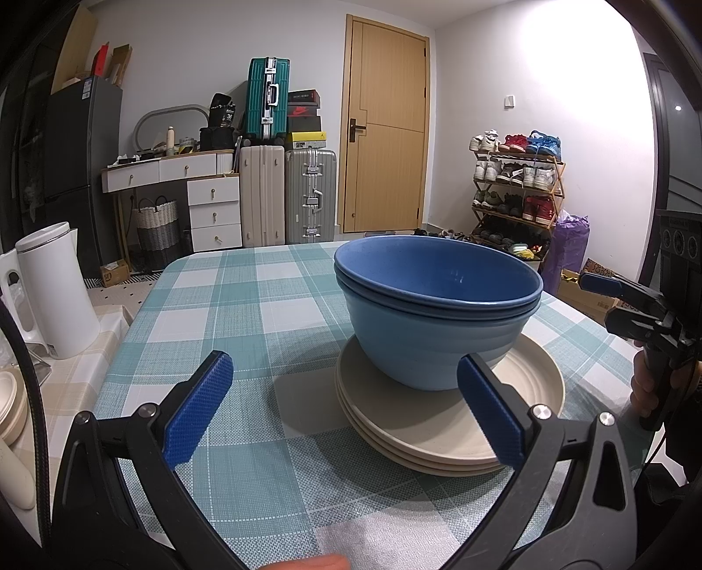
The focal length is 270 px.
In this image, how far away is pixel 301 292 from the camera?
0.460m

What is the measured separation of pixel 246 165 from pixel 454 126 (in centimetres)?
245.5

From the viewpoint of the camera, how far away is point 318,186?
2.034 metres

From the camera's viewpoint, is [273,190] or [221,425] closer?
[221,425]

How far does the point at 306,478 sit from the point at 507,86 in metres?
3.114

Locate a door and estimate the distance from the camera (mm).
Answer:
(386, 132), 2751 mm

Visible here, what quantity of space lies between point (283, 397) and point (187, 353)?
5.60 inches

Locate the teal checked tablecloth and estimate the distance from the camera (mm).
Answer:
(246, 316), 380 mm

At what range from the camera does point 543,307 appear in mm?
436

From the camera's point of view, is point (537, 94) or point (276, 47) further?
point (276, 47)

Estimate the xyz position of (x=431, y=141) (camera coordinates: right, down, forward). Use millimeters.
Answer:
(1167, -1697, 3030)

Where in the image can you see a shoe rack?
(513, 189)

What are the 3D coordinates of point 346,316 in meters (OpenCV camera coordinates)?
(0.007, 0.065, 0.395)

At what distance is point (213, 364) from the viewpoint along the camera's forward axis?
94 millimetres

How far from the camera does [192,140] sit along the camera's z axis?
1.822 m

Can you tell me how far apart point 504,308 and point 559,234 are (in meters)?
1.903

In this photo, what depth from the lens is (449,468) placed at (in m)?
0.134

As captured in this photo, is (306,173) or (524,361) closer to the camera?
(524,361)

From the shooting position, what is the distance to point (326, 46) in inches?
83.37

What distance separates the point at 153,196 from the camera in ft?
5.709

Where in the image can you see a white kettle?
[53,294]
